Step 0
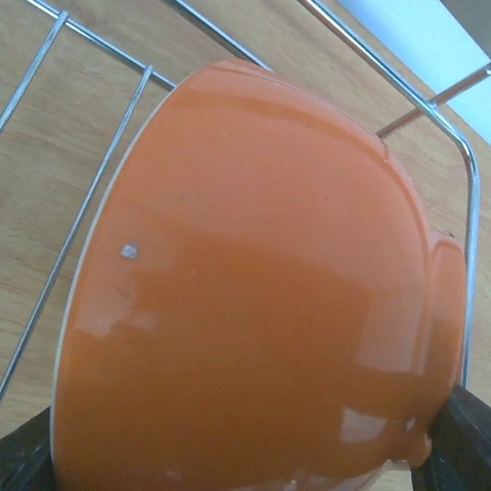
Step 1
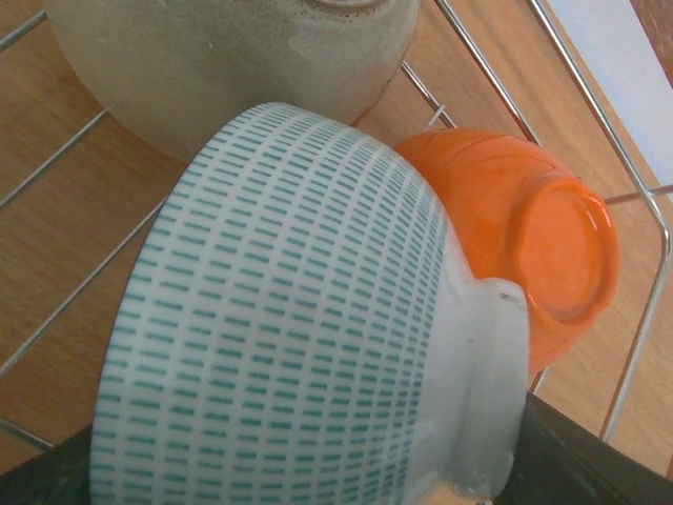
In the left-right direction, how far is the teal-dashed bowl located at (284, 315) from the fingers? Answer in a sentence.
It comes to 8mm left.
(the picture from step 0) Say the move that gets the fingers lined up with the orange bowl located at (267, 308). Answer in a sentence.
Translate 0mm right and 34mm up.
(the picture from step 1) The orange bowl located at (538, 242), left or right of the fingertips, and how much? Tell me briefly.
66mm right, more or less.
